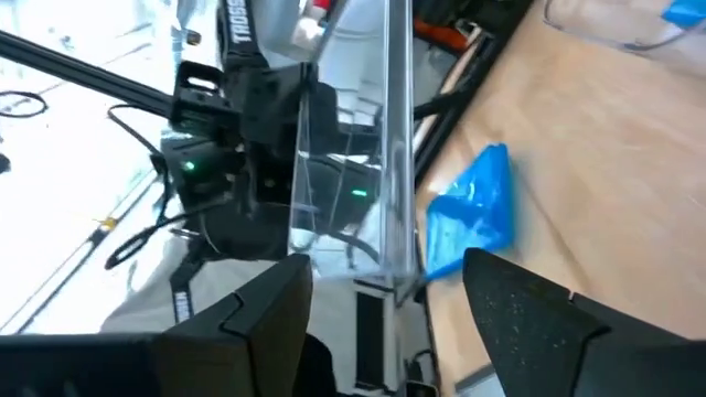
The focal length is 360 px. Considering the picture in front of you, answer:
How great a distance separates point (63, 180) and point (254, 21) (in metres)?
2.41

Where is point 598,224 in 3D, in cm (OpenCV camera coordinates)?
(21.2, 2.0, 30.8)

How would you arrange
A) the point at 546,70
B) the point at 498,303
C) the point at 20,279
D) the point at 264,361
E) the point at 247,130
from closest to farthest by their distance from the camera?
the point at 264,361
the point at 498,303
the point at 247,130
the point at 546,70
the point at 20,279

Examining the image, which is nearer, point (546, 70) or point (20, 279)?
point (546, 70)

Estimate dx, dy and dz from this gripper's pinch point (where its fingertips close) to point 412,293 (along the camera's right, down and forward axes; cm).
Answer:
(8.6, 13.7, 49.1)

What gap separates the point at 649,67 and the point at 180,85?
395 millimetres

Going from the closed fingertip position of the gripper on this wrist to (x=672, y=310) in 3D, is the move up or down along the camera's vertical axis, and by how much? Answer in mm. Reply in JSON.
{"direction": "down", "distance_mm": 53}

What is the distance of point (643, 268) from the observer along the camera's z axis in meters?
0.26

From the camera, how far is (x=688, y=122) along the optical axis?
26.4 cm

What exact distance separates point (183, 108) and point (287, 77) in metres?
0.08

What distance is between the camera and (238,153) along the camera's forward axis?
13.60 inches

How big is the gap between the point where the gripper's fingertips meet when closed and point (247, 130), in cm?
20.8

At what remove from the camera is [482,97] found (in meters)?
0.60

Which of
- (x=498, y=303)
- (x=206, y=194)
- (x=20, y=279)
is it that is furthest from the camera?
(x=20, y=279)

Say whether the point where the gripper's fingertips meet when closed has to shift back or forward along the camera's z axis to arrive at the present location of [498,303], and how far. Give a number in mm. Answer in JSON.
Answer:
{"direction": "back", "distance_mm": 23}

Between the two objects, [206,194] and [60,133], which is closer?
[206,194]

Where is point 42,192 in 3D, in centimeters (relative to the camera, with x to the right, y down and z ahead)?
(-185.4, -5.3, 210.6)

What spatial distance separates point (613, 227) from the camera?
0.29m

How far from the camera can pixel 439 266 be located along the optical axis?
1.675 ft

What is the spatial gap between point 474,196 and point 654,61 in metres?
0.23

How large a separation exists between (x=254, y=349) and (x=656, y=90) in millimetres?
377

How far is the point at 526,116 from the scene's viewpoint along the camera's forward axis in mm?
463

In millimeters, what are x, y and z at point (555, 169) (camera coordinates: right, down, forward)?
(216, -34, 382)

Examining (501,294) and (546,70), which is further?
(546,70)

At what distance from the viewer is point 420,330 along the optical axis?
0.54m

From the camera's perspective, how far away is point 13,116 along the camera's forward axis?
199.3 cm

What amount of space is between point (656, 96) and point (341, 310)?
8.043 ft
